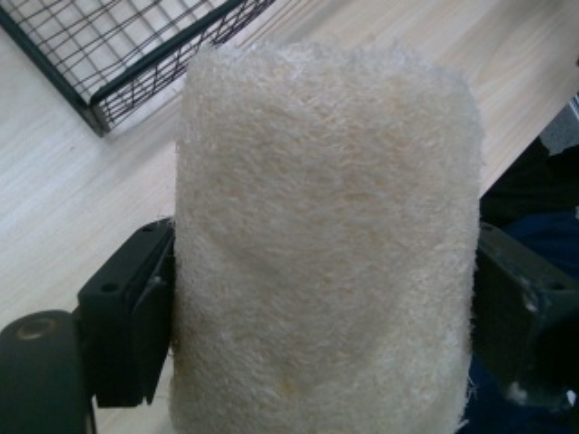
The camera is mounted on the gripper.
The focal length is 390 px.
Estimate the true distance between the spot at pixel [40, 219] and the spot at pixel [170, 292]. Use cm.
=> Roughly 16.8 cm in a straight line.
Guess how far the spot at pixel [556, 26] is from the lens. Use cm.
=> Approximately 33.8 cm.
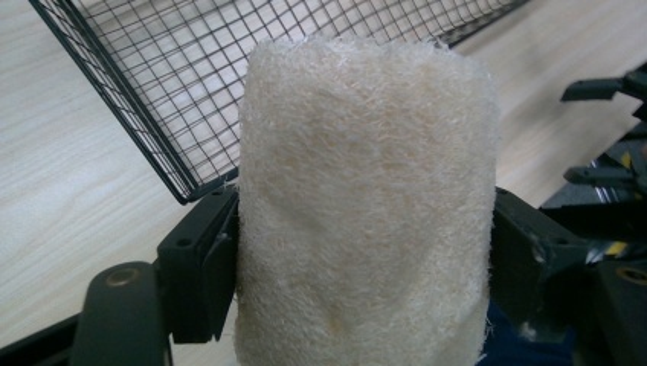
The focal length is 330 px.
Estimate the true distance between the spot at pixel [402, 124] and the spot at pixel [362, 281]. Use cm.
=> Roughly 3.3 cm in a straight line.
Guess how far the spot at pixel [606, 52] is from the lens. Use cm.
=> Approximately 36.8 cm.
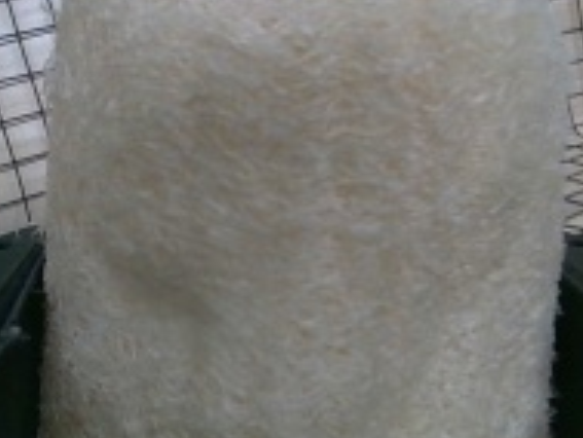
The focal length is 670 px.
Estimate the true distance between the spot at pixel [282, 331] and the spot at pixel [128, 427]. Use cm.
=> Roughly 2.0 cm in a straight line.
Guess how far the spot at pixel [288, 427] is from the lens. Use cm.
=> Approximately 6.8 cm.
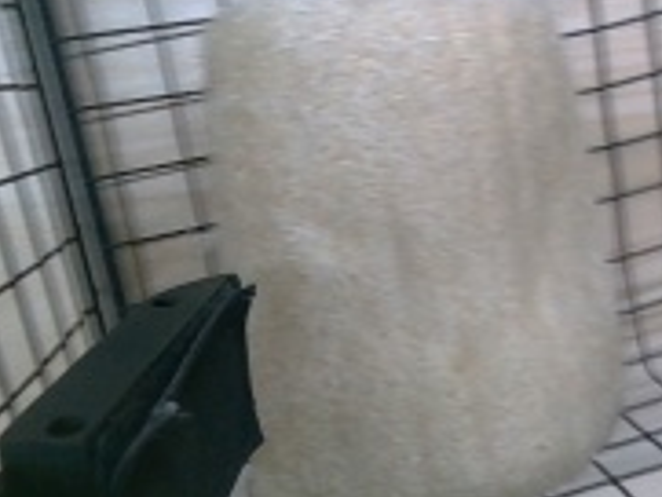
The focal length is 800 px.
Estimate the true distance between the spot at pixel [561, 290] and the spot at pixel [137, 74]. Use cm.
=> Roughly 9.2 cm in a straight line.
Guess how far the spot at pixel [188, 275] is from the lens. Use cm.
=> Approximately 16.7 cm.
